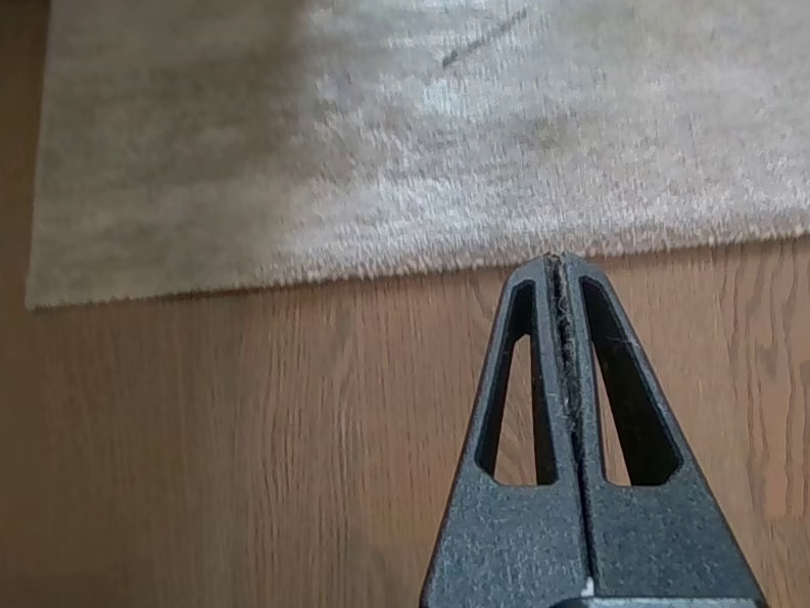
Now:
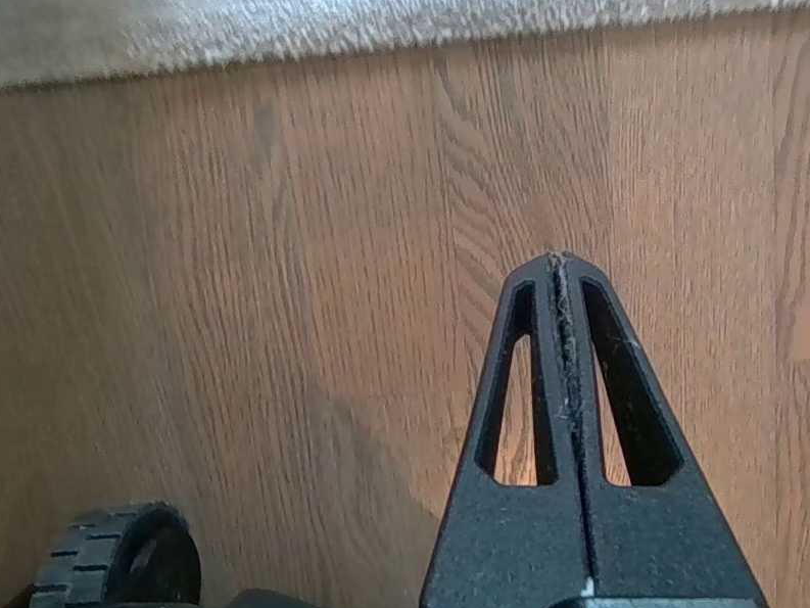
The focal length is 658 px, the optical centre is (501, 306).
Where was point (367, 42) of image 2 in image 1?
[423, 267]
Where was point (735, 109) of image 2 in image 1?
[693, 313]
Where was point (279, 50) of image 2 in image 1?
[360, 272]
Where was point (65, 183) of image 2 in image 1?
[187, 365]
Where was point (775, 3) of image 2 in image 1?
[712, 241]
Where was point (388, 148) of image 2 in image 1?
[433, 341]
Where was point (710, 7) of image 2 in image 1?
[666, 244]
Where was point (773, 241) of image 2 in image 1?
[736, 412]
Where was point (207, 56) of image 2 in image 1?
[309, 275]
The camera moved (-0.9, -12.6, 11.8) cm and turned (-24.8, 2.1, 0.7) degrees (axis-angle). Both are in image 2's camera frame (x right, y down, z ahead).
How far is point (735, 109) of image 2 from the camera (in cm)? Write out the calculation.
Same point in image 1: (693, 313)
Lens distortion: small
Without the rotation = (693, 313) rotated by (24.8, -2.1, -0.7) degrees = (682, 9)
Shift in y = 9 - 109 = -100 px
Pixels from centre = 9 - 306 = -297 px
Depth = (focal length × move down - pixels from centre × move ahead) / shift = (658 × (-12.6) - (-297) × 11.8) / (-100) = (-8290.8 - (-3504.6)) / (-100) = -4786.2 / (-100) = 47.9 cm
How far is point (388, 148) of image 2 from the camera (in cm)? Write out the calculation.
Same point in image 1: (433, 341)
Lens distortion: small
Without the rotation = (433, 341) rotated by (24.8, -2.1, -0.7) degrees = (401, 44)
Shift in y = 44 - 148 = -104 px
Pixels from centre = 44 - 306 = -262 px
Depth = (focal length × move down - pixels from centre × move ahead) / shift = (658 × (-12.6) - (-262) × 11.8) / (-104) = (-8290.8 - (-3091.6)) / (-104) = -5199.2 / (-104) = 50.0 cm
